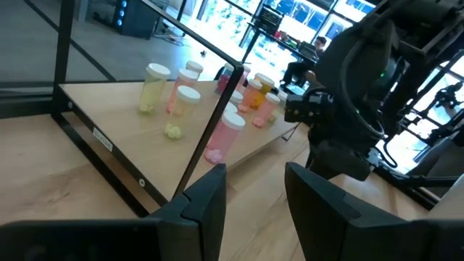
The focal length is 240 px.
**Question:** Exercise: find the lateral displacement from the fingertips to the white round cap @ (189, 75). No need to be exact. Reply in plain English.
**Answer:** That's 0.07 meters to the left.

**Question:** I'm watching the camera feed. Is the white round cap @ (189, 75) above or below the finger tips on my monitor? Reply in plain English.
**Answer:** The white round cap @ (189, 75) appears above the finger tips in the shot.

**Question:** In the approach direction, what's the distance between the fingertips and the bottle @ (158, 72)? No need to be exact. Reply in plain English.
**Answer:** 0.19 meters along the approach axis.

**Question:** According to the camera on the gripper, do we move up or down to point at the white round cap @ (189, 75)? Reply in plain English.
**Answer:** Up from the camera's view.

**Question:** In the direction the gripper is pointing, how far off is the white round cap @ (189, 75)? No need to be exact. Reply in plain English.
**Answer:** Looks like 0.22 meters.

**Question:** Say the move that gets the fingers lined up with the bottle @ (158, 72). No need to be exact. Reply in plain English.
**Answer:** 0.10 meters to the left and 0.03 meters up in the gripper's own frame.

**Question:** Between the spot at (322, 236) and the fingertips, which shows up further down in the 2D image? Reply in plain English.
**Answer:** In the 2D image, the spot at (322, 236) appears further down.

